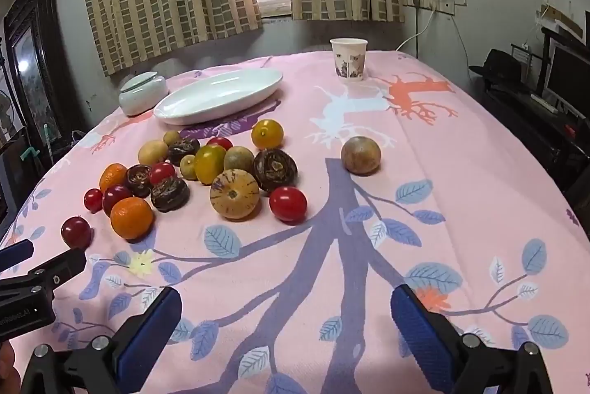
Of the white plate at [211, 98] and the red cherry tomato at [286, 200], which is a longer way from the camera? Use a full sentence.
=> Of the white plate at [211, 98] and the red cherry tomato at [286, 200], the one farther from the camera is the white plate.
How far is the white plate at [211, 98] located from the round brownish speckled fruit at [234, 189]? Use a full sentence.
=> The segment joining the white plate at [211, 98] and the round brownish speckled fruit at [234, 189] has a length of 36.6 cm.
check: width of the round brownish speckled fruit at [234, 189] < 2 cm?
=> No.
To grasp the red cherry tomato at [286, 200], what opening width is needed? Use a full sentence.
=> The red cherry tomato at [286, 200] is approximately 3.0 cm in width.
